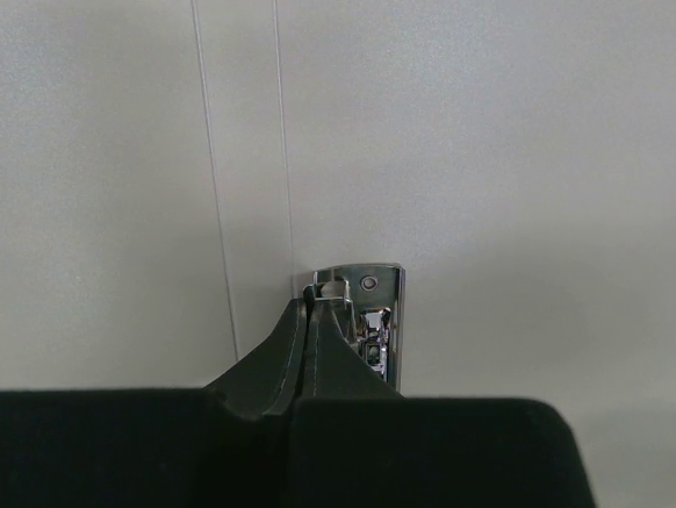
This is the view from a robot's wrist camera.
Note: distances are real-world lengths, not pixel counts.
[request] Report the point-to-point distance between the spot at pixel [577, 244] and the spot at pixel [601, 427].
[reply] 90 mm.
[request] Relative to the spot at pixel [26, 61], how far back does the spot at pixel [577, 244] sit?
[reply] 45 mm.
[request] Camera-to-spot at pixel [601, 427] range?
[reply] 195 mm.
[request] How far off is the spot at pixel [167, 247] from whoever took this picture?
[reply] 137 mm.
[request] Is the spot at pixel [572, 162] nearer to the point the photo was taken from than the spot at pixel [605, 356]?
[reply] Yes.
